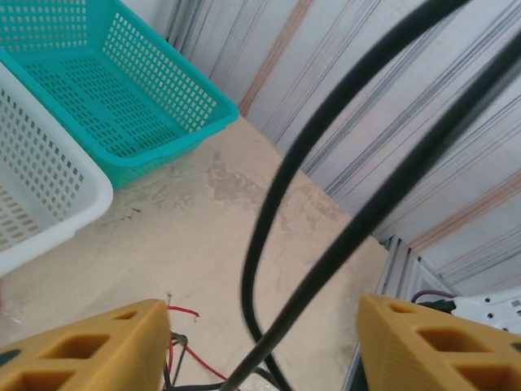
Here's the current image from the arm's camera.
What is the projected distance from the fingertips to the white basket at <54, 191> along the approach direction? Approx. 9.7 in
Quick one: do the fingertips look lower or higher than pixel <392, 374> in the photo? Higher
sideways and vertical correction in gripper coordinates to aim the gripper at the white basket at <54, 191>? Left 9.0 in and down 3.2 in
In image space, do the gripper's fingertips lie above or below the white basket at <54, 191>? Below
